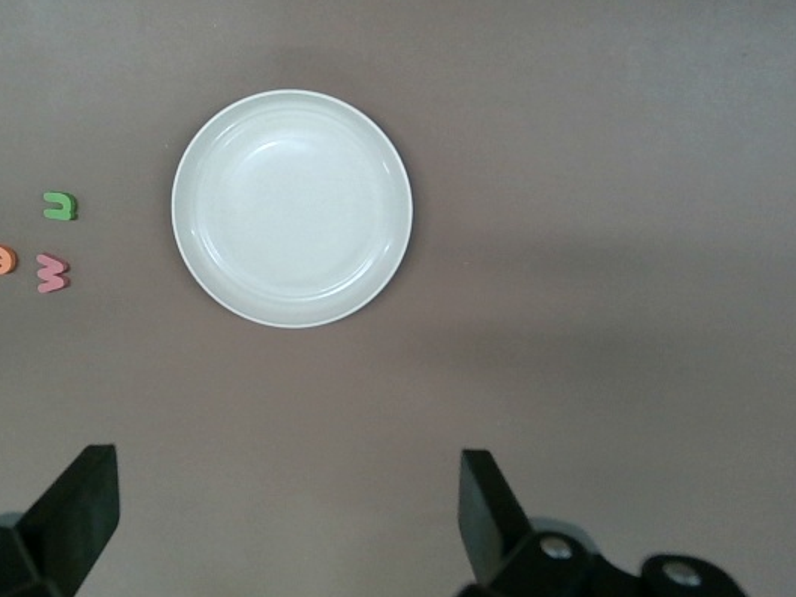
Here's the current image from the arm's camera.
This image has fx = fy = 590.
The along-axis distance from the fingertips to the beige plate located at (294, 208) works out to 34.6 cm.
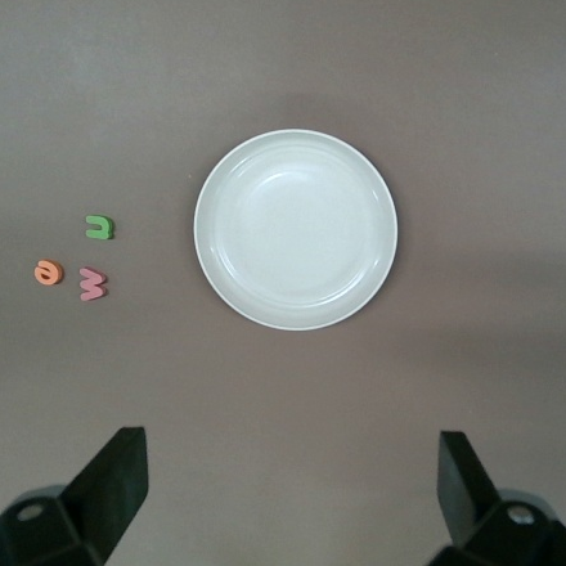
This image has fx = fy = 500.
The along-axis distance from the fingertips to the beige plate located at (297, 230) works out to 35.1 cm.
